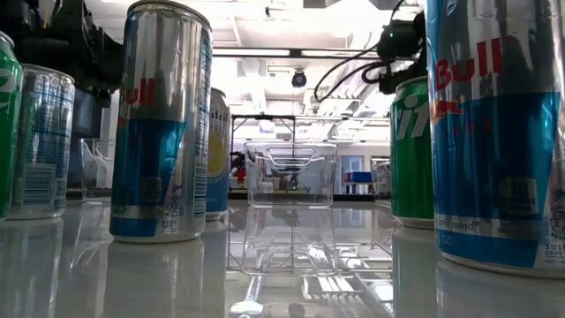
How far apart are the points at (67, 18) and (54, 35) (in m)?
0.089
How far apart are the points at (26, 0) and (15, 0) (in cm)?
1.9
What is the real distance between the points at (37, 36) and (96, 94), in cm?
10.4
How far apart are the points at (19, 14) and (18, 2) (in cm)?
1.7
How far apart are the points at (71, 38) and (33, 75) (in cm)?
10.5
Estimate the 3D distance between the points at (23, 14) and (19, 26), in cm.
1.8
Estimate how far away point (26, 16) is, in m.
0.391
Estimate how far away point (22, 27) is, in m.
0.398
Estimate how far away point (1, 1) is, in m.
0.365
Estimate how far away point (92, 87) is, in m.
0.458
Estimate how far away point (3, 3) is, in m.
0.366
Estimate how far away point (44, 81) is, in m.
0.398
